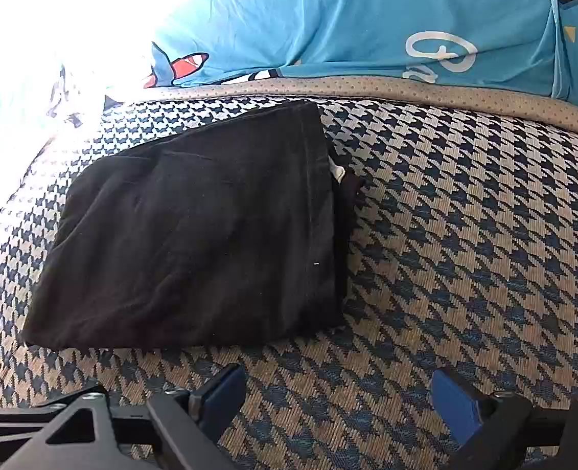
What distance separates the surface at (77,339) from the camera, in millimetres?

218 millimetres

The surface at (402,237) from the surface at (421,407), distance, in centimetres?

11.5 centimetres

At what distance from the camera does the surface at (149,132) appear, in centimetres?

40.6 centimetres

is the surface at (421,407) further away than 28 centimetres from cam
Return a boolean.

false

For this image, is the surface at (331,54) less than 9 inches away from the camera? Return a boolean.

false

